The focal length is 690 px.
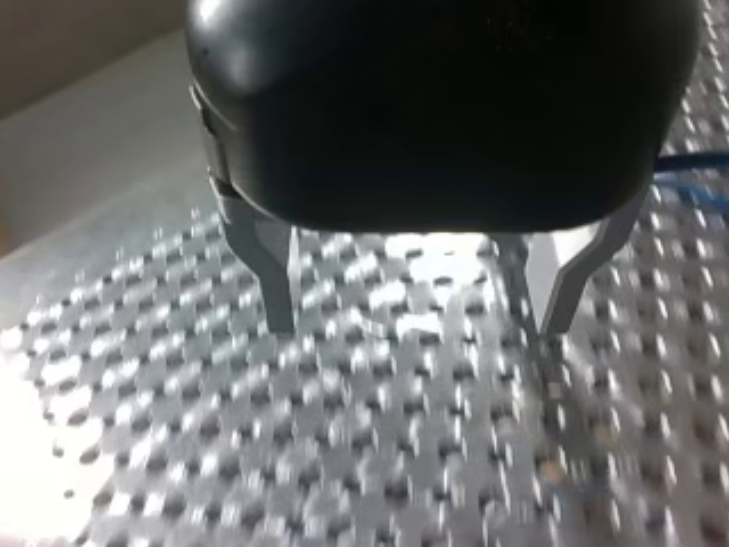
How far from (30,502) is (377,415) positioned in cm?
12.3

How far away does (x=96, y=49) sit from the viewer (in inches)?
90.11

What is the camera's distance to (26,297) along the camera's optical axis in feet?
1.055

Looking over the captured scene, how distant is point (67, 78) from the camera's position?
7.467 ft

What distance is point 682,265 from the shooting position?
0.779 ft

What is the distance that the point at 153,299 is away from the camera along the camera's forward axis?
297 mm

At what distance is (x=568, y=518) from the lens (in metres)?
0.186

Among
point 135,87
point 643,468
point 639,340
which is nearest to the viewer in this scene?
point 643,468

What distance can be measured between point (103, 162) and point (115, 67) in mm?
589

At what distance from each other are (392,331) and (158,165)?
65.35 inches

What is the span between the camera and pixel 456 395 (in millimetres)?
223

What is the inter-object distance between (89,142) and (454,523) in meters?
1.998

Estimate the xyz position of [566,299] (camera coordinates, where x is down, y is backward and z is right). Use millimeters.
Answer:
(6, -156, 45)

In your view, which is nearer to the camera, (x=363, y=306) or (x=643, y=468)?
(x=643, y=468)

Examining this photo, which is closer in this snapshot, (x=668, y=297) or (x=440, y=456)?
(x=440, y=456)

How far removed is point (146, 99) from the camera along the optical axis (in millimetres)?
2075

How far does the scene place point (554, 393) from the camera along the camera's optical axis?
214 mm

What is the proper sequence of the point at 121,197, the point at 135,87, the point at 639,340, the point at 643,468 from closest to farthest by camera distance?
the point at 643,468 < the point at 639,340 < the point at 121,197 < the point at 135,87

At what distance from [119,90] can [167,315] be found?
2.078m

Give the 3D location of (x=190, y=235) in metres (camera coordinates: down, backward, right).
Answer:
(-0.017, -0.324, -0.081)

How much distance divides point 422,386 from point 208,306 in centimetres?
10.4

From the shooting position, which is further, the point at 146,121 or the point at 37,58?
the point at 37,58

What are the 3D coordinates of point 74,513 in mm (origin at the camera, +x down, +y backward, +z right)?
(80, -228, -96)
